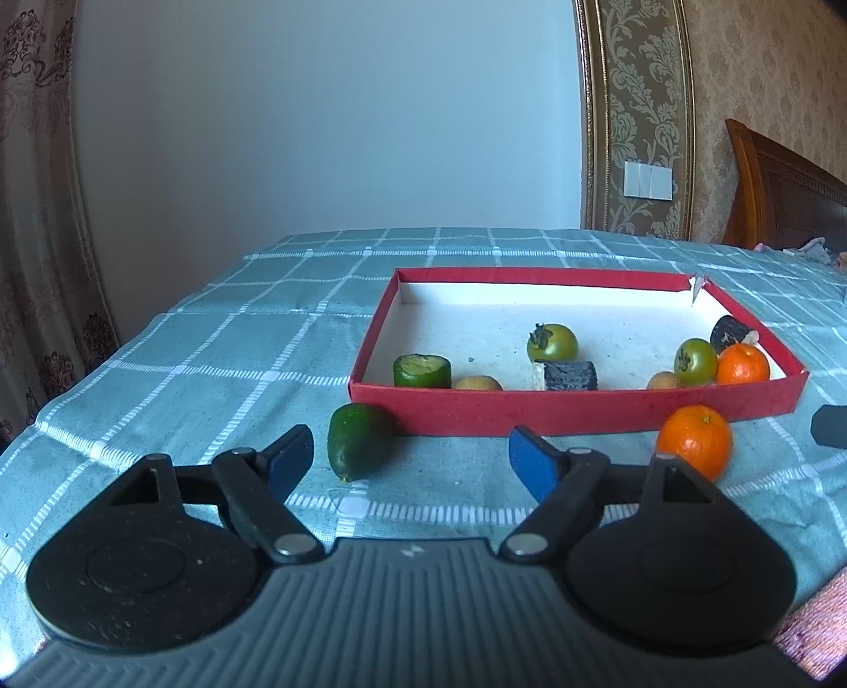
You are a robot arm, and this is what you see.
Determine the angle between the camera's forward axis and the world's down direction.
about 62°
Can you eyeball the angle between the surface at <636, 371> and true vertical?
about 90°
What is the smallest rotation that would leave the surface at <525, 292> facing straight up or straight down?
about 62°
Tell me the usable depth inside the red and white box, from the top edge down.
about 3.1 cm
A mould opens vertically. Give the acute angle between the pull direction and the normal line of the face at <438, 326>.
about 1°
